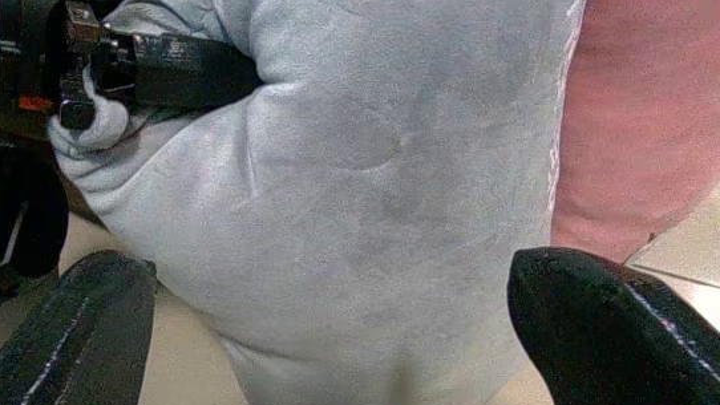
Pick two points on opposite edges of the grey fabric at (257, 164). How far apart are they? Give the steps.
Actual size ≈ 23.5 cm
Opposite edges: (51, 130), (549, 214)
Apparent size = √((549 − 51)² + (214 − 130)²) = 505 px
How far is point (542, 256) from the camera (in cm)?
9.4
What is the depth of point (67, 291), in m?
0.078
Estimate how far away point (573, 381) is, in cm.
8.5
